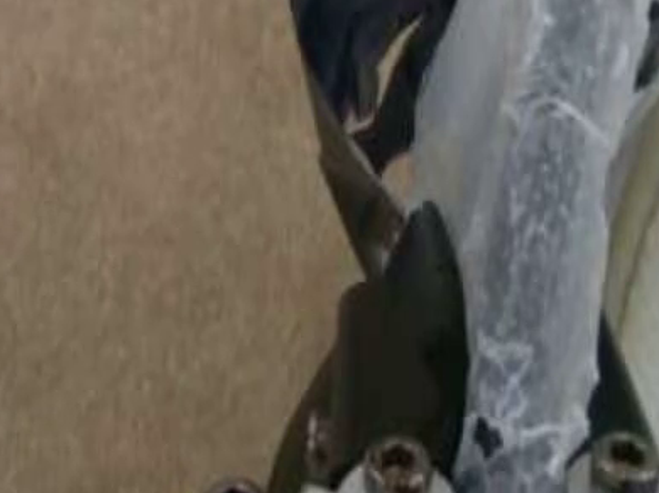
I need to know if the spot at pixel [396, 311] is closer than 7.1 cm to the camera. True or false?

False.

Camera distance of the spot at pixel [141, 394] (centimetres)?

Roughly 39.1 cm.

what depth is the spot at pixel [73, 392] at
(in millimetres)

Roughly 388 mm.

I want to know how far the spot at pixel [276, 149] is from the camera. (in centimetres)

Roughly 43.8 cm.

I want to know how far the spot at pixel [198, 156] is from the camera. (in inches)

Roughly 17.0 in.

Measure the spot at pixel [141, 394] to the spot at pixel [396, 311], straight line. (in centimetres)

Roughly 29.1 cm.

